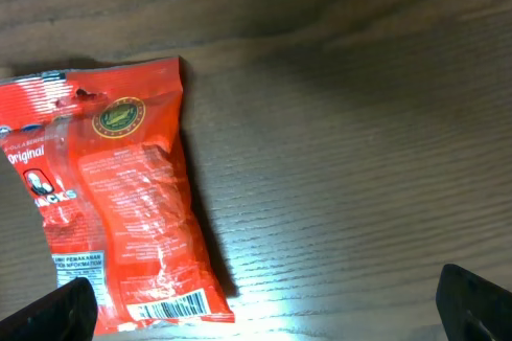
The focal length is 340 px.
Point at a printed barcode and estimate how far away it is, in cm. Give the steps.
Position in the image: (185, 305)
Edge pixels: (133, 317), (206, 301)
Size in pixels = sqrt((206 - 133)**2 + (317 - 301)**2) = 75 px
Physical size ~ 4.3 cm
Distance from the camera = focal length * physical size / size in pixels = 340 * 4.3 / 75 = 19.5 cm
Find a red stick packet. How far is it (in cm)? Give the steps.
Position in the image: (84, 122)
Edge pixels: (73, 70), (129, 330)
Size in pixels = sqrt((129 - 73)**2 + (330 - 70)**2) = 266 px
Physical size ~ 15.2 cm
Distance from the camera = focal length * physical size / size in pixels = 340 * 15.2 / 266 = 19.4 cm
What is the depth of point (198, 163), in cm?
20.9
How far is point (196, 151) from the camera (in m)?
0.208
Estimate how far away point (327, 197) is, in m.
0.208
